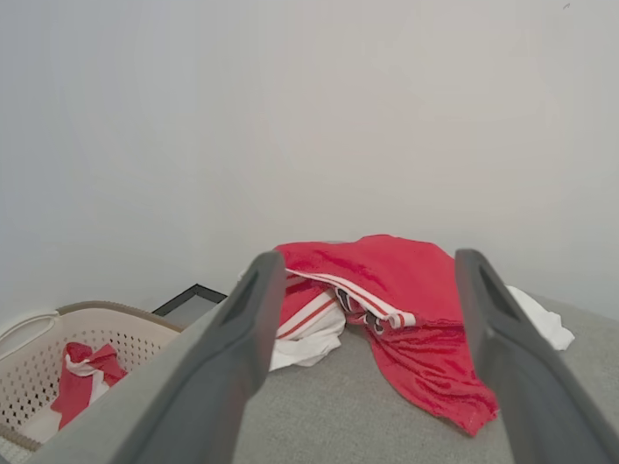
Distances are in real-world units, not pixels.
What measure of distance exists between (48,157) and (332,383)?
0.55 meters

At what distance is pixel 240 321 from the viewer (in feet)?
0.28

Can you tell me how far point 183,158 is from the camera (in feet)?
2.88

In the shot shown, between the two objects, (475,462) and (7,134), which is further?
(7,134)

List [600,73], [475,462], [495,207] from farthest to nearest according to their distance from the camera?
1. [495,207]
2. [600,73]
3. [475,462]

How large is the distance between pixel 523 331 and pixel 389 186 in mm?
621

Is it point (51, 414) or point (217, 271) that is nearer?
point (51, 414)

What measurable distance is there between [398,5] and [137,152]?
0.51 metres

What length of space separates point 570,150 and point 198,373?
601 mm

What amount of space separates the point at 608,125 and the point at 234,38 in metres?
0.56

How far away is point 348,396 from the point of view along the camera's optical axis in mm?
331

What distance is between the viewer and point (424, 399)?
319 mm

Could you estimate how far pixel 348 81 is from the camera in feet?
2.06

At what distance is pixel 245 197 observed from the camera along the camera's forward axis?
0.83 m

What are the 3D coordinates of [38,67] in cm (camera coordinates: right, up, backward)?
(-36.4, 22.3, -61.1)

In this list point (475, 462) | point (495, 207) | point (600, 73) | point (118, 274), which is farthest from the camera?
point (118, 274)

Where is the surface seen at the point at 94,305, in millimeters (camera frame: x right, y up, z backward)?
(-343, -116, -761)

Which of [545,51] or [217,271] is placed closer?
[545,51]

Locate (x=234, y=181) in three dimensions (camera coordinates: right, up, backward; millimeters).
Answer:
(-138, 95, -827)

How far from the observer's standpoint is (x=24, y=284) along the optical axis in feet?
2.25

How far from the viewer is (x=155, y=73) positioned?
759 mm

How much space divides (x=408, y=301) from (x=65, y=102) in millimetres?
584

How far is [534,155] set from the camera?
554 mm
